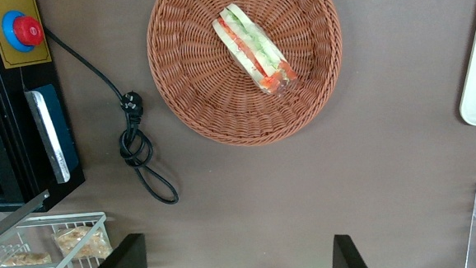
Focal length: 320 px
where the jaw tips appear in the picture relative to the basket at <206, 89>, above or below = below
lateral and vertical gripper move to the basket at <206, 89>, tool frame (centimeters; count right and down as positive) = (-8.6, -6.9)
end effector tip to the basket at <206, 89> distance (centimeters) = 40.9
